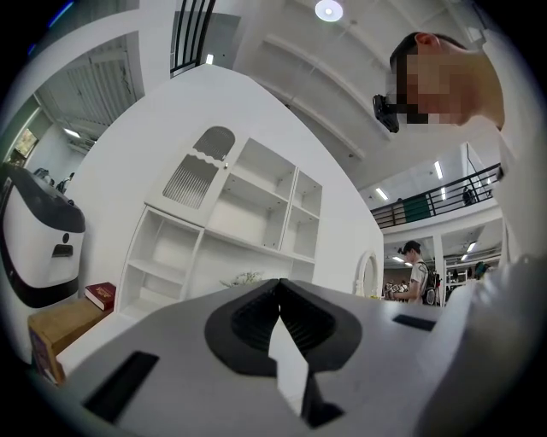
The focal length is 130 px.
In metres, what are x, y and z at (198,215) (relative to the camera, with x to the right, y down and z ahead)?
(-0.343, -0.010, 0.513)

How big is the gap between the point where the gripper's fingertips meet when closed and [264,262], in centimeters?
85.3

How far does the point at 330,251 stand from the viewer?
3.965ft

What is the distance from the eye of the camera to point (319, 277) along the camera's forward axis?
107.3 centimetres

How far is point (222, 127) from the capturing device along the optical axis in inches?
25.92

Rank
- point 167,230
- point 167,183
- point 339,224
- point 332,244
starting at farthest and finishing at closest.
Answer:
point 339,224
point 332,244
point 167,230
point 167,183

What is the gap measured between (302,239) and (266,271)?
0.37 m

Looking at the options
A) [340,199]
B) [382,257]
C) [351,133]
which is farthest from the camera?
[351,133]

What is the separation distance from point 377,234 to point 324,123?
435.4 cm

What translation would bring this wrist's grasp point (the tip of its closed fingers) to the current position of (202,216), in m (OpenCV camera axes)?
(-0.338, -0.060, 0.410)

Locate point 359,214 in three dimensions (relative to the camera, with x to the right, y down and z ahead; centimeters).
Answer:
(119.4, -4.7, 169.0)

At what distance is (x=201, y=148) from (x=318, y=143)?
63.45 inches

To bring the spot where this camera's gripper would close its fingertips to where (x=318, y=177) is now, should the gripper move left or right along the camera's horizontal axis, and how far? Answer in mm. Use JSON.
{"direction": "right", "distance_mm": 467}

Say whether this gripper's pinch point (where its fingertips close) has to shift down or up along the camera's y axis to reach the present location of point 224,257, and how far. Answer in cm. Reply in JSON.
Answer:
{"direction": "down", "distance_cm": 20.7}

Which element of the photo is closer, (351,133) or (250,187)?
(250,187)

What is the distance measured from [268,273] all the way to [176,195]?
2.522 feet

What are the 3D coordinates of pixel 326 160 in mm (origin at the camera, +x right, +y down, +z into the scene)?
(679, -781, 1614)

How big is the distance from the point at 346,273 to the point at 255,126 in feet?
6.10

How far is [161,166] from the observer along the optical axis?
2.329 ft

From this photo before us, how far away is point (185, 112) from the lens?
85.8cm

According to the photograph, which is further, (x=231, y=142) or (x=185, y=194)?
(x=231, y=142)

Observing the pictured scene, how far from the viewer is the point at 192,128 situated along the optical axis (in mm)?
864

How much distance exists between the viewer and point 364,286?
1.46m

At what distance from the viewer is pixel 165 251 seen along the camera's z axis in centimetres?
62.6

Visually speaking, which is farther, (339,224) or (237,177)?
(339,224)

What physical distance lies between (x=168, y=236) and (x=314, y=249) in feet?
3.12

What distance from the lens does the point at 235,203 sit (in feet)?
2.86
